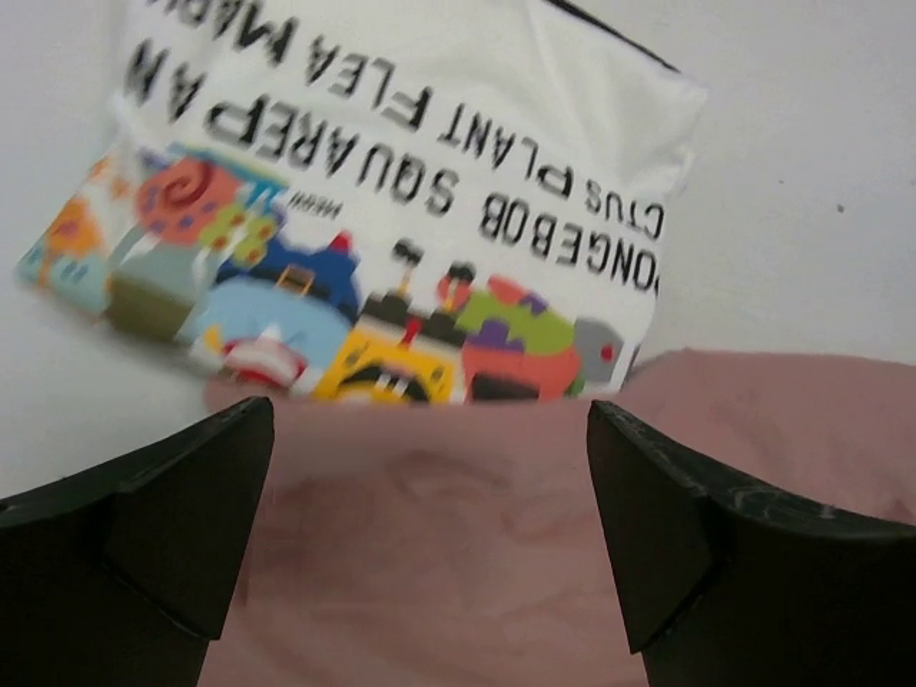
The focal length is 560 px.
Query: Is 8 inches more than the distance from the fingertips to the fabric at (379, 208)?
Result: Yes.
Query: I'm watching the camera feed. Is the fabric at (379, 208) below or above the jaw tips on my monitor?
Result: Above.
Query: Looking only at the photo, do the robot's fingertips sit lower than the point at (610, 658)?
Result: No.
